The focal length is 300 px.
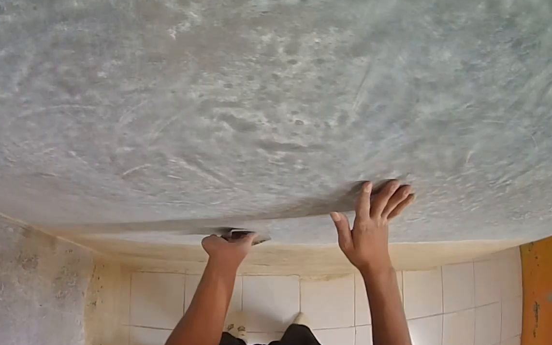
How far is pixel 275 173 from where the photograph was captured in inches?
13.40

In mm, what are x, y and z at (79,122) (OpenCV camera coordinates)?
(-171, -50, 220)

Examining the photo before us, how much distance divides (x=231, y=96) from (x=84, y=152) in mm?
187

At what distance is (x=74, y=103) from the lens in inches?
7.63

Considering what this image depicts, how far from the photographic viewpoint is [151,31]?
0.145 meters

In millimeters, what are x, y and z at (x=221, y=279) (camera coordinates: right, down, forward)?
(-94, 189, 497)

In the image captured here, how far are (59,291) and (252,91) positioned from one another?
109.8cm

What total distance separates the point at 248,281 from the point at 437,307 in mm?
1196

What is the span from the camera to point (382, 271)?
0.414 meters

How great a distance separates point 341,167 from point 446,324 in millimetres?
1774

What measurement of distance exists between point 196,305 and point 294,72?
0.429m

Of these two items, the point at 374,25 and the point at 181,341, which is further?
the point at 181,341

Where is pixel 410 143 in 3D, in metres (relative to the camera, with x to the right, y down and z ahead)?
(0.129, -0.030, 0.265)

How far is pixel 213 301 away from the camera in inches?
18.48

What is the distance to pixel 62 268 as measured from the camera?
84.1cm

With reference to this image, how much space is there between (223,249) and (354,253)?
24.4 cm

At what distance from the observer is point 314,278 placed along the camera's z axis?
1527mm

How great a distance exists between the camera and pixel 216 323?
0.445 metres

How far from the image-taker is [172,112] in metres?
0.222
